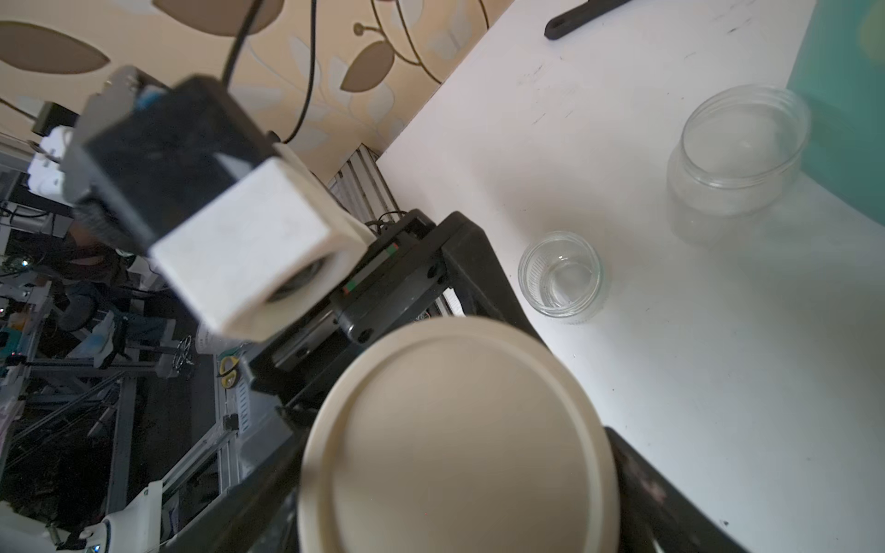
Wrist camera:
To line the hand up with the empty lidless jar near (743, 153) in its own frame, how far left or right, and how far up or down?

right: 18.4 cm, up: 6.3 cm

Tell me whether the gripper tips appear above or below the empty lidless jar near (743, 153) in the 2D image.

below

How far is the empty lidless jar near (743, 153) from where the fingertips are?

24.2 cm

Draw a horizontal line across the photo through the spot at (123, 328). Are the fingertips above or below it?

below

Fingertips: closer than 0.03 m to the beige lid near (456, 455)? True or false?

true

